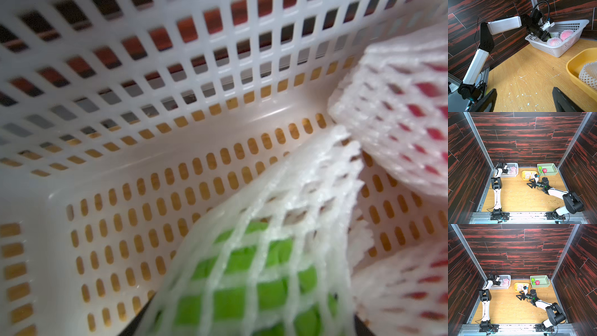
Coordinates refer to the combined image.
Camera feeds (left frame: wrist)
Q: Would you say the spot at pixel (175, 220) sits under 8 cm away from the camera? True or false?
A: False
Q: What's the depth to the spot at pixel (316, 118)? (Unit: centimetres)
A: 11.3 cm
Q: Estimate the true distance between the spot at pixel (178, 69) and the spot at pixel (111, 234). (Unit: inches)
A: 3.8 in
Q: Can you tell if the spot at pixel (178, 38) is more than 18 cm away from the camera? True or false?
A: False
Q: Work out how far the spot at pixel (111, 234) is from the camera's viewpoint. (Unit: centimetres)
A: 12.0 cm
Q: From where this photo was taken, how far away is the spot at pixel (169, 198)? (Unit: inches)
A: 4.7 in
